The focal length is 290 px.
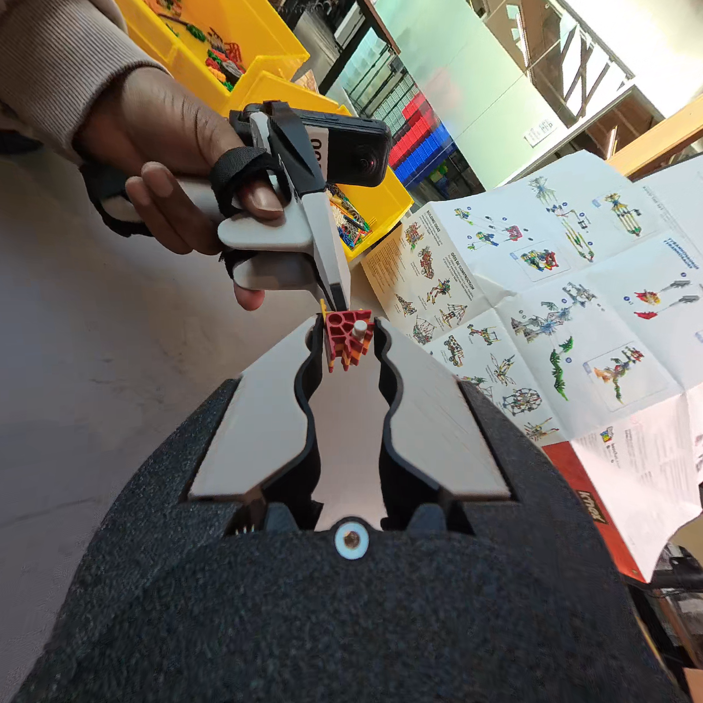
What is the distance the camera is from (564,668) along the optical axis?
39 mm

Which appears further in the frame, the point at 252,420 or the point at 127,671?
the point at 252,420

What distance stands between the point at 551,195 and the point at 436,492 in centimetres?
56.9

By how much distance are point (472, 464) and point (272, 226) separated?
145 mm

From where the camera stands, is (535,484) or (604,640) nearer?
(604,640)

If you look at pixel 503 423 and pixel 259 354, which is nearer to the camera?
pixel 503 423

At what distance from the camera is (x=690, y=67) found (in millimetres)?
2623

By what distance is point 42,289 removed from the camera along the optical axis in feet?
0.573

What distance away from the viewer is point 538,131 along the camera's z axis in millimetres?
3400

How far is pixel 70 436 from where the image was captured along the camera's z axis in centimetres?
15.4

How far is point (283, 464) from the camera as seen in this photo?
6.9cm

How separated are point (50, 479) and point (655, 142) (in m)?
3.017

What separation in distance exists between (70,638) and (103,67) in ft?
0.816

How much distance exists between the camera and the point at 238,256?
0.604 ft

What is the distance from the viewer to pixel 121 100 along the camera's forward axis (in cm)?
16.7

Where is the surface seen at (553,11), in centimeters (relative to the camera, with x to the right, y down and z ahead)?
(226.7, -382.0, 331.1)

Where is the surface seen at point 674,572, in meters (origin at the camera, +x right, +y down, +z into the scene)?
(0.522, 0.356, 0.476)
